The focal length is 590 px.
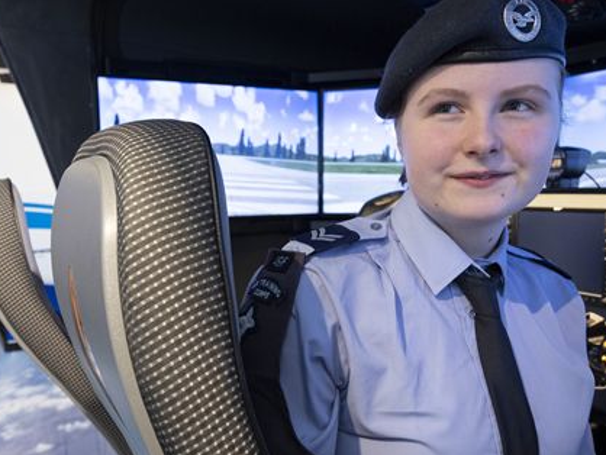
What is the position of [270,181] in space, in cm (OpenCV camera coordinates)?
(-17, -21, 282)

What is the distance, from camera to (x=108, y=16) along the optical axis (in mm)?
2369

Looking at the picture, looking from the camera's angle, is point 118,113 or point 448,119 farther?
point 118,113

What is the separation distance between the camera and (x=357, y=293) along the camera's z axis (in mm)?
797

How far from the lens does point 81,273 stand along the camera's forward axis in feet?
1.53

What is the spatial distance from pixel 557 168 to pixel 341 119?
1086 mm

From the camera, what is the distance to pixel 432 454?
744mm

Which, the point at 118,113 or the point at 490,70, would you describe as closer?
the point at 490,70

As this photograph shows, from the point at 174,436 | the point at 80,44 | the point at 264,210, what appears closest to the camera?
the point at 174,436

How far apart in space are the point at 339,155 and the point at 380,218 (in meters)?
2.08

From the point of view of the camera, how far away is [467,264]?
850 mm

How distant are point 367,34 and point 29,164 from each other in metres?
1.95

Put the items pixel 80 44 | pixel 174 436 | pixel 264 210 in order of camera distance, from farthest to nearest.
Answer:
pixel 264 210 → pixel 80 44 → pixel 174 436

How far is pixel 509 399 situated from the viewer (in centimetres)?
81

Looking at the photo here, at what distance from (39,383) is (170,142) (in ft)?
10.1

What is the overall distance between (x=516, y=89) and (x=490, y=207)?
0.49 ft

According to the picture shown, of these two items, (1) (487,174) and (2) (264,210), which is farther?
(2) (264,210)

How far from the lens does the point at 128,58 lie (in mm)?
2449

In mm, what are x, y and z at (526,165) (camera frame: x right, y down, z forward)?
(277, -75, 809)

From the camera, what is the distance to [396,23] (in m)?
2.83

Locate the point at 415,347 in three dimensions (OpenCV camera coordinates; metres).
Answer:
(0.14, 0.16, 0.80)

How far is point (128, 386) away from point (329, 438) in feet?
1.19

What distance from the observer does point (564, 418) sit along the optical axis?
2.91 feet
